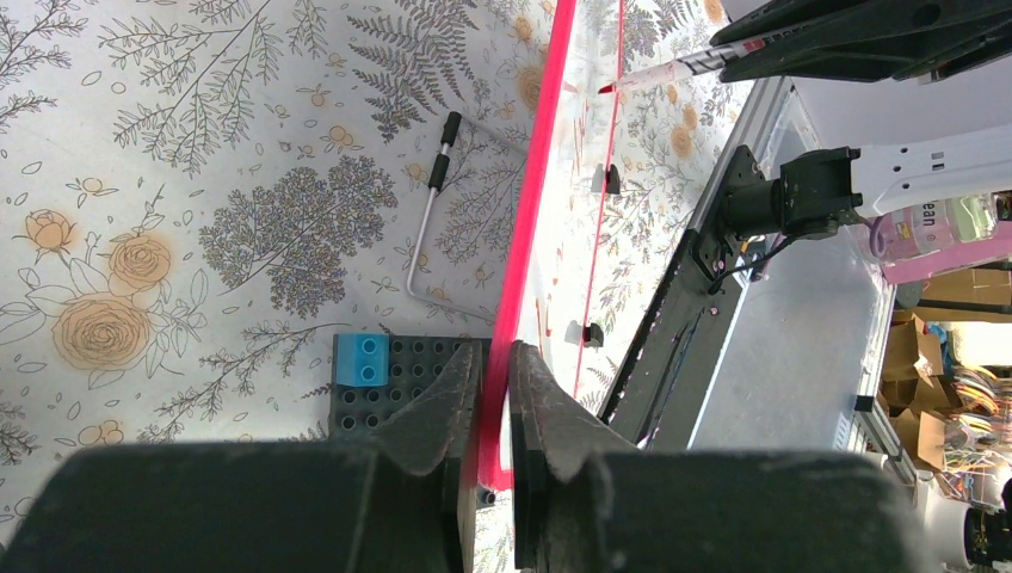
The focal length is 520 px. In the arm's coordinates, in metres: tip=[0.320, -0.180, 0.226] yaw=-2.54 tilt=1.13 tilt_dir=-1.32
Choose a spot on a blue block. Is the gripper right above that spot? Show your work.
Blue block: pixel (359, 349)
Spot straight below the gripper: (300, 360)
Gap right in the image ≈ 0.028 m
Gap up in the image ≈ 0.007 m
Image right, in the arm's axes = (cos(yaw), sin(yaw)) = (cos(-2.54), sin(-2.54)) = (-0.824, -0.566)
Image up, in the arm's axes = (-sin(yaw), cos(yaw)) = (0.566, -0.824)
Move = gap right × image right + gap up × image up = 0.028 × (-0.824, -0.566) + 0.007 × (0.566, -0.824) = (-0.019, -0.022) m
Target = tip + move = (0.320, -0.180) + (-0.019, -0.022) = (0.301, -0.202) m
Distance to move = √((-0.019)² + (-0.022)²) = 0.029 m
Lined up (within 0.02 m)? 0.029 ≥ 0.02, so no
